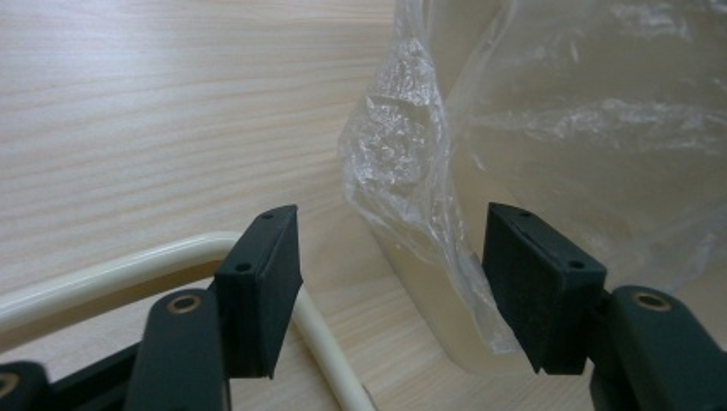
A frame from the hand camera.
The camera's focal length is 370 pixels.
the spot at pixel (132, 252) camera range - 144 millimetres
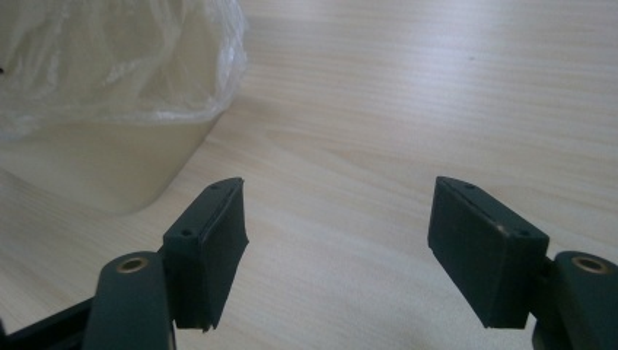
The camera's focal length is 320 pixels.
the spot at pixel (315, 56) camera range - 276 millimetres
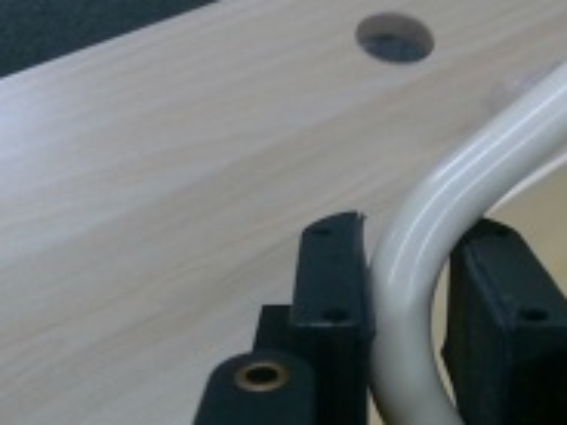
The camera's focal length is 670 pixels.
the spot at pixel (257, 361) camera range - 75 millimetres
